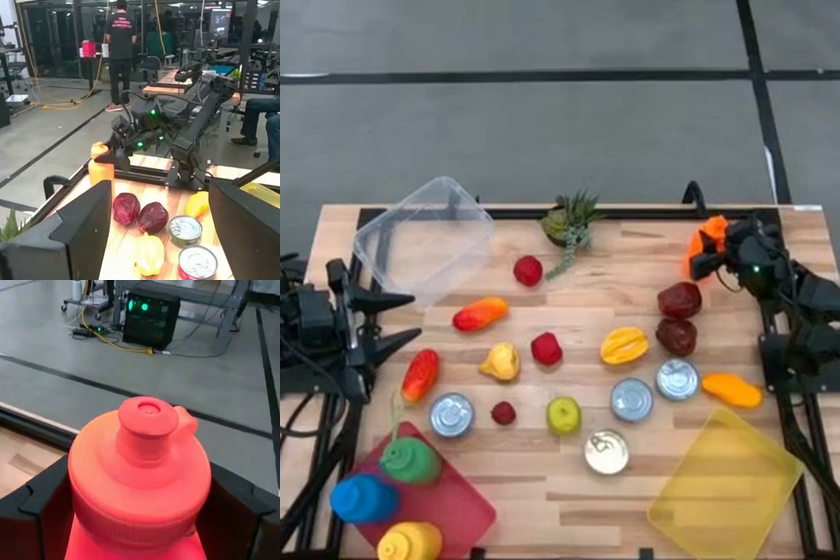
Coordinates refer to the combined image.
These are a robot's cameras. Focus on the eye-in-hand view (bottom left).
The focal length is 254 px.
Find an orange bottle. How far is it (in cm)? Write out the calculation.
Location: (139, 488)
Edge pixels: (70, 476), (210, 482)
Size in pixels = √((210 − 70)² + (482 − 476)²) = 140 px
True size ≈ 4.3 cm
Depth = focal length × true size ÷ size in pixels = 254 × 4.3 ÷ 140 = 7.8 cm
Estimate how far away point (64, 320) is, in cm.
316.0
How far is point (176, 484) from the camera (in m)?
0.073
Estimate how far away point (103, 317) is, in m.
3.212
